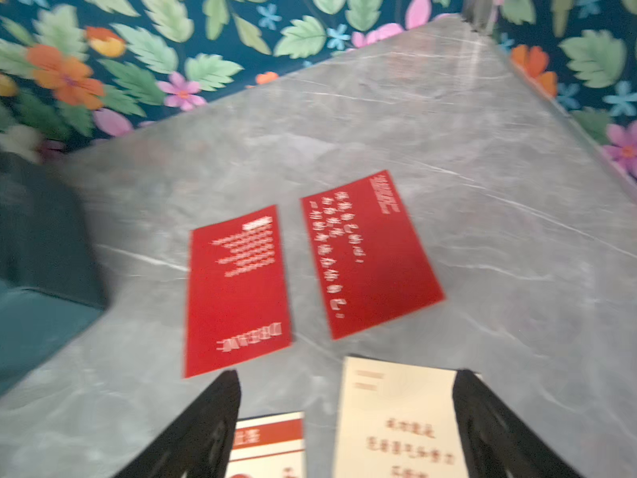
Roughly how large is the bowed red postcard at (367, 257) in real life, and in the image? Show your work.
True span ≈ 13.9 cm
Edges: (342, 186), (389, 319)
Apparent span = √((389 − 342)² + (319 − 186)²) = 141 px
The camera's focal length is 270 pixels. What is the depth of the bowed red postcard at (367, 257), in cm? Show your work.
Distance = focal length × true span ÷ apparent span = 270 × 13.9 ÷ 141 = 26.6 cm
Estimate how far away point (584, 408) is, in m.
0.18
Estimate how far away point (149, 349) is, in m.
0.26
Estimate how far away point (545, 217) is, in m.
0.24
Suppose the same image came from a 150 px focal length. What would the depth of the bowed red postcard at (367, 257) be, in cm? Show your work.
Distance = focal length × true span ÷ apparent span = 150 × 13.9 ÷ 141 = 14.8 cm
